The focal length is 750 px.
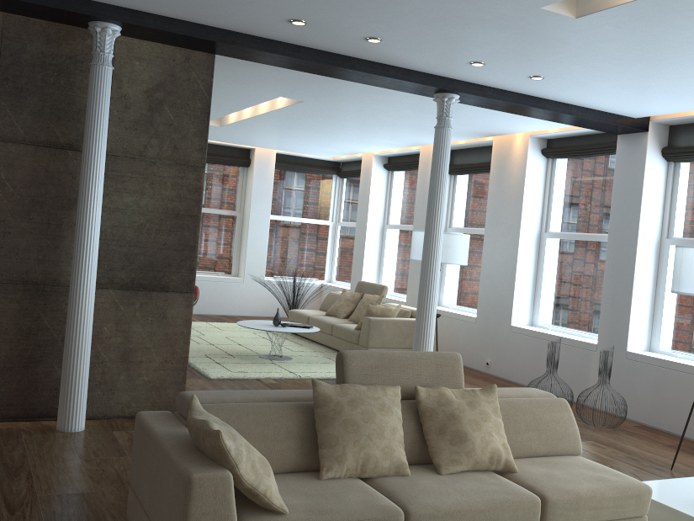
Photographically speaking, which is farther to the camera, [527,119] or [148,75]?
[527,119]

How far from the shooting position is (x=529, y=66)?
226 inches

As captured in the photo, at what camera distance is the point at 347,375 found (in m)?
3.94

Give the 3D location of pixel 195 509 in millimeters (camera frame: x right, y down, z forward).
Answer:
(-581, 955, 2864)

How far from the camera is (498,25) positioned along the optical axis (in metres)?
4.80

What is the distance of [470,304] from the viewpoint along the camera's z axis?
10466mm

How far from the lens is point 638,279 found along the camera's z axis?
24.9 ft

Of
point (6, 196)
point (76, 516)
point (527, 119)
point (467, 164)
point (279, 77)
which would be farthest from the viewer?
point (467, 164)

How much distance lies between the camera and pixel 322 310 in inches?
461

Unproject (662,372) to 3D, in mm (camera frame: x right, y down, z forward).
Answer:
(3018, 1070, 7190)

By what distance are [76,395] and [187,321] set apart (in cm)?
102

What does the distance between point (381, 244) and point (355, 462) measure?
30.3 ft

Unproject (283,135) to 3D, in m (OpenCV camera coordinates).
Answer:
(-0.96, -1.87, 11.16)

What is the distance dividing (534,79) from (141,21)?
3.14 metres

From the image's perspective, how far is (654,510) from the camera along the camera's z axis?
14.4 ft

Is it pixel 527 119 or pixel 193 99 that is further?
pixel 527 119

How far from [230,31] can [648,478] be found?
4491mm

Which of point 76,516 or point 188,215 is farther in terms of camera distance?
point 188,215

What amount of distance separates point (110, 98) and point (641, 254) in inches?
208

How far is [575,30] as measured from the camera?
15.6 feet

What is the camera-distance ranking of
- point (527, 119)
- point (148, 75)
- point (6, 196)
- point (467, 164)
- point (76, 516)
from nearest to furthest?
point (76, 516)
point (6, 196)
point (148, 75)
point (527, 119)
point (467, 164)

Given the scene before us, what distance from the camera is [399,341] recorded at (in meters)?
9.52

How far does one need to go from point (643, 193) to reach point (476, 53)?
2.98 meters
